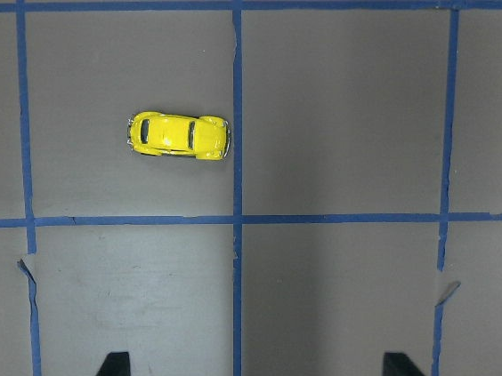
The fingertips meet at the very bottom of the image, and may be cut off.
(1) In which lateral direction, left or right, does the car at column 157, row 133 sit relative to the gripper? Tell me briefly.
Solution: The car at column 157, row 133? left.
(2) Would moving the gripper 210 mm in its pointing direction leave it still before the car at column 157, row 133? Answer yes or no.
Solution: yes
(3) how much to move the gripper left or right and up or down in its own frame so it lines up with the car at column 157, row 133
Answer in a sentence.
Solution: It's 83 mm to the left and 112 mm up in the gripper's frame.
